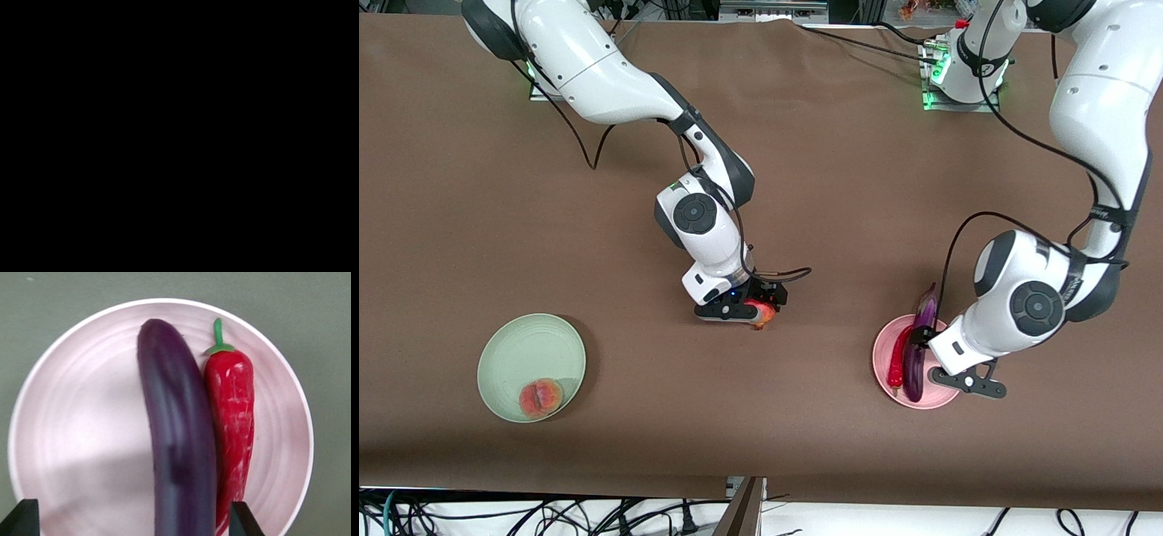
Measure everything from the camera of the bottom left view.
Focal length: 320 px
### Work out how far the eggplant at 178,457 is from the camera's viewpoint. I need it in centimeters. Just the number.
18.3

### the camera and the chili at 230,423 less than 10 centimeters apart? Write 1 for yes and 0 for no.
0

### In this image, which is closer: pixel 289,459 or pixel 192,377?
pixel 192,377

